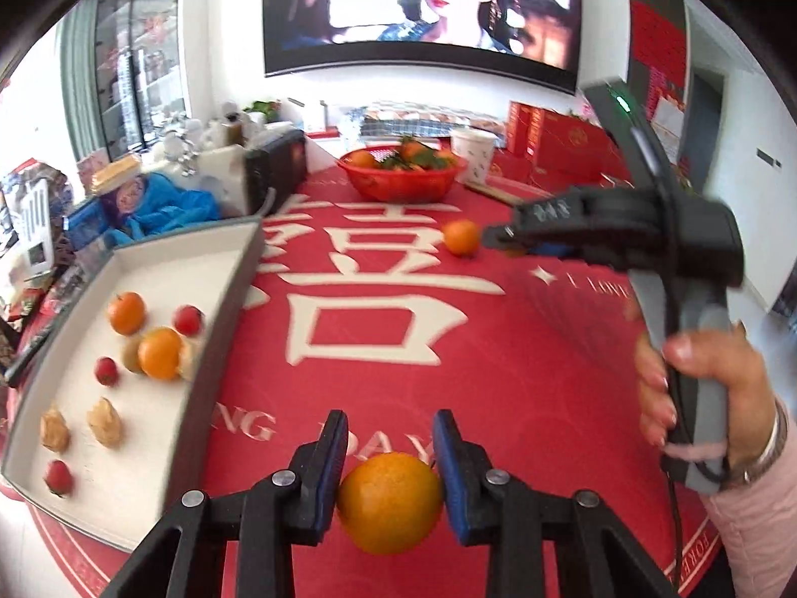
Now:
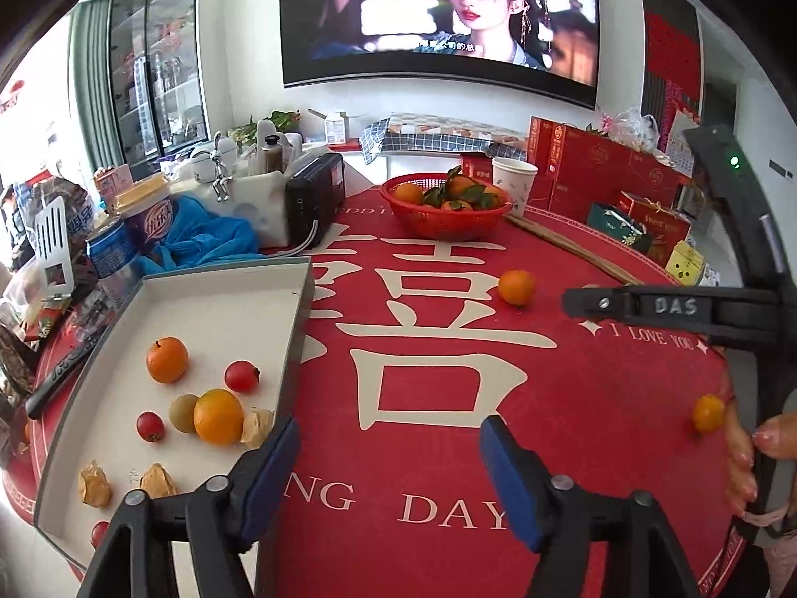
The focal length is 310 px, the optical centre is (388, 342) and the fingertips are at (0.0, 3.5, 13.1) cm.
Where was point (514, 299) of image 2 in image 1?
[458, 248]
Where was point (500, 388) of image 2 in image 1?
[435, 327]
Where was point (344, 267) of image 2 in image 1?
[297, 229]
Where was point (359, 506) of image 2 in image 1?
[279, 436]
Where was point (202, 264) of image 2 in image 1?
[166, 231]
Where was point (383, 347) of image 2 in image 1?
[321, 293]
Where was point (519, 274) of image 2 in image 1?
[463, 225]
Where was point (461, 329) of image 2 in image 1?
[401, 276]
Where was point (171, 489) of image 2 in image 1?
[114, 419]
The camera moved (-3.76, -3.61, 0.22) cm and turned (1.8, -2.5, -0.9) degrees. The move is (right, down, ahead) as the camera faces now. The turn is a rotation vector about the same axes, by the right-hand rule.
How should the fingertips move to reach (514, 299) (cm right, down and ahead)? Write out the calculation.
Match in image 1: (458, 248)
Lens distortion: too large to triangulate
Depth ≈ 25.6 cm
Right of the camera ≈ 11.1 cm
Down from the camera ≈ -3.8 cm
Offset = (right, down, depth) − fingertips = (11.1, -3.8, 25.6) − (0.0, 3.5, 13.1) = (11.1, -7.3, 12.5) cm
Between the fingers? no
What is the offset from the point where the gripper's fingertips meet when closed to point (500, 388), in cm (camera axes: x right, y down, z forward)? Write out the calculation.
Match in image 1: (435, 327)
Lens distortion: too large to triangulate
Depth ≈ 20.8 cm
Right of the camera ≈ 7.9 cm
Down from the camera ≈ 3.3 cm
Offset = (right, down, depth) − fingertips = (7.9, 3.3, 20.8) − (0.0, 3.5, 13.1) = (7.9, -0.2, 7.7) cm
Between the fingers? no
